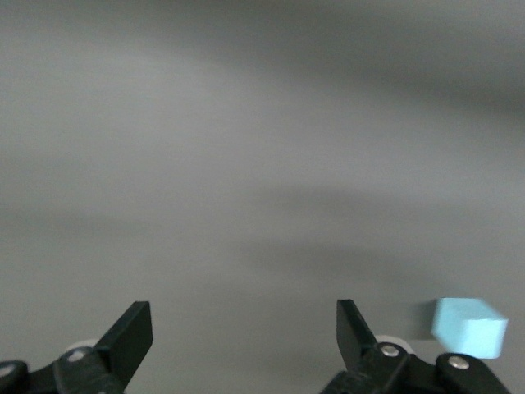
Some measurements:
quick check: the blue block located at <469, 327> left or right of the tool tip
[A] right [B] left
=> [A]
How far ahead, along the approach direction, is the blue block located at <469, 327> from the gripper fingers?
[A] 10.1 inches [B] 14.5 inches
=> [A]
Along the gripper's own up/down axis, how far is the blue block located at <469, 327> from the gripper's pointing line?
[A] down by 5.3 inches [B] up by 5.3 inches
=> [A]
